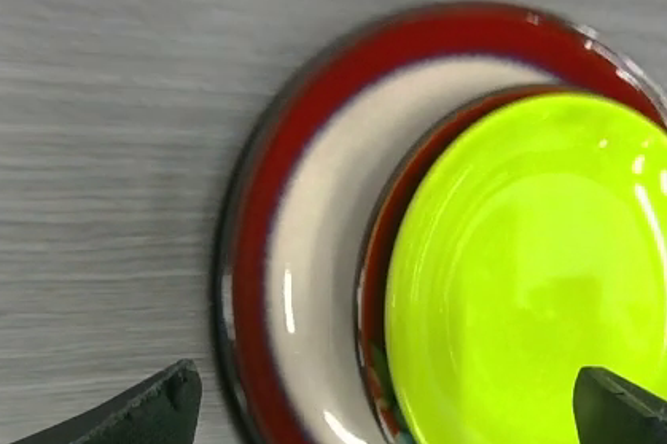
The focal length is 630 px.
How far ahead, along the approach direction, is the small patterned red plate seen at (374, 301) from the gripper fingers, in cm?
4.1 cm
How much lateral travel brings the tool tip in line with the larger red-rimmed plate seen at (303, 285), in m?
0.031 m to the left
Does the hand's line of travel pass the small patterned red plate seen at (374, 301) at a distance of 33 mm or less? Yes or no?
yes
